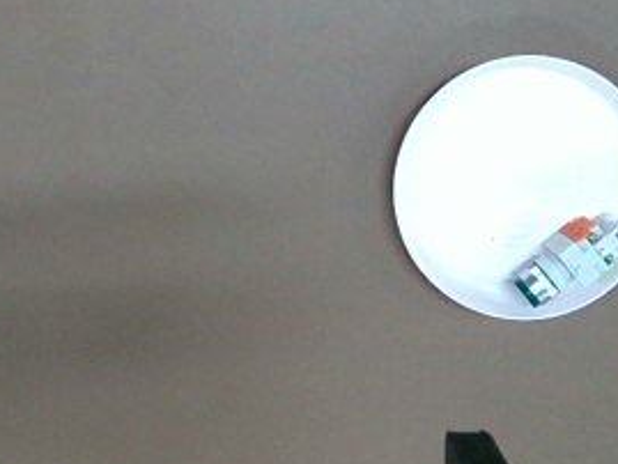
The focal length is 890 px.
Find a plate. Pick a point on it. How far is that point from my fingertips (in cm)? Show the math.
Where the fingertips would meet: at (183, 451), depth ~ 16.4 cm
Plate: at (529, 145), depth ~ 62.5 cm
Forward = object depth - fingertip depth = 62.5 - 16.4 = 46.1 cm
Right of the fingertips ~ 21.3 cm
Down from the fingertips ~ -4.7 cm
Total distance = sqrt(forward**2 + right**2 + down**2) = sqrt(46.1**2 + 21.3**2 + (-4.7)**2) = 51.0 cm
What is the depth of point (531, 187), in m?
0.628
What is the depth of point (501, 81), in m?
0.620
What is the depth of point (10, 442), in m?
0.651
